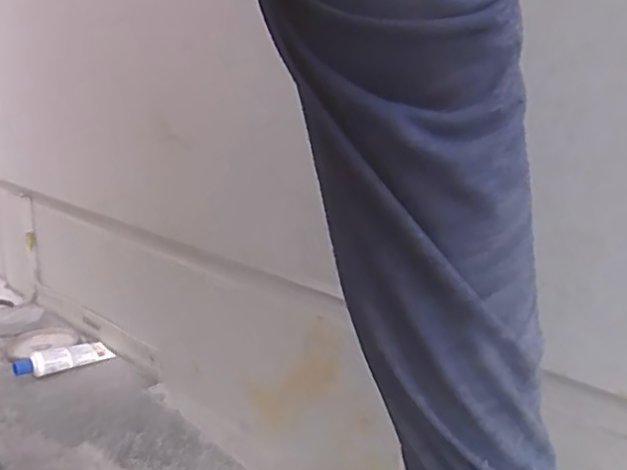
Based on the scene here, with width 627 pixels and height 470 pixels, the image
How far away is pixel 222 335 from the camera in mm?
627

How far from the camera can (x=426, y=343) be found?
0.831 feet

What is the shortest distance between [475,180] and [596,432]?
21.8 centimetres

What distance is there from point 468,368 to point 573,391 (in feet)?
0.483

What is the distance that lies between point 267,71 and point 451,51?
31.4 cm

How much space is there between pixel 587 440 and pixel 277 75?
1.107 ft

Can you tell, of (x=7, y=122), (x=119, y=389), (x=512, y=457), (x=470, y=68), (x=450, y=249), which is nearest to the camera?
(x=470, y=68)

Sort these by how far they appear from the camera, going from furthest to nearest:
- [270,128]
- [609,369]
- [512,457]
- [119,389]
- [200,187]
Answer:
[119,389] → [200,187] → [270,128] → [609,369] → [512,457]

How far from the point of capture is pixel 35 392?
734 mm

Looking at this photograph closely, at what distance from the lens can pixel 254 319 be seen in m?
0.589

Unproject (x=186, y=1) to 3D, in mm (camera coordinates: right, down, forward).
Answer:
(-109, -199, 542)

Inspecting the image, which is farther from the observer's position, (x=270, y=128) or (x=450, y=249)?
(x=270, y=128)

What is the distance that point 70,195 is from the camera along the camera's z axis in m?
0.788

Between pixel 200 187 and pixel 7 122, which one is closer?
pixel 200 187

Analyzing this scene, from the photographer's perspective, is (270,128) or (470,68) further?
(270,128)

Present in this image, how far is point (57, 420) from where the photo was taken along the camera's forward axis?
2.206 feet

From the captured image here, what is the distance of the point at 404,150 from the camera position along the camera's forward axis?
22.2 centimetres

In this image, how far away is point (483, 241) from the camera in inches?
9.31

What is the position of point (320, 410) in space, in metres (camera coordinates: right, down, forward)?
(0.006, 0.150, 0.544)

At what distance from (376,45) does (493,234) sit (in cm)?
8.2

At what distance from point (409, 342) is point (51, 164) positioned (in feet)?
2.173

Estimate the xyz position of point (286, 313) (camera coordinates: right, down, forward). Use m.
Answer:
(-0.024, 0.069, 0.555)

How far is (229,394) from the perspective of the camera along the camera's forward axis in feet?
2.093
